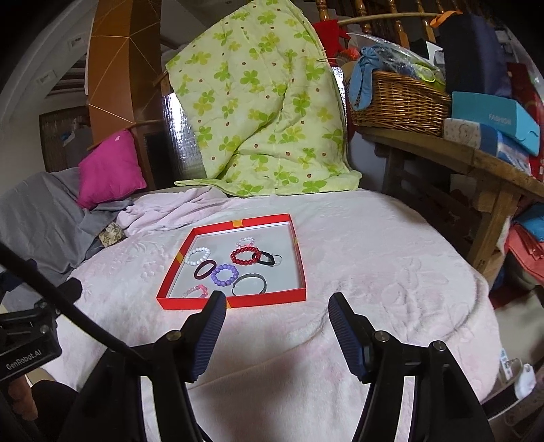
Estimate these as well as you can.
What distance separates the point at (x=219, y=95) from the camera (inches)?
33.1 inches

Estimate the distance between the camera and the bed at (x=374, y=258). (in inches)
15.7 inches

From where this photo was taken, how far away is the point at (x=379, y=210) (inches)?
22.9 inches

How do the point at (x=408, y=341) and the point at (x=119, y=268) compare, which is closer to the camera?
the point at (x=408, y=341)

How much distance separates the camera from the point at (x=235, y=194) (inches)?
32.0 inches

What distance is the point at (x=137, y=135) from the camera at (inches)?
31.5 inches

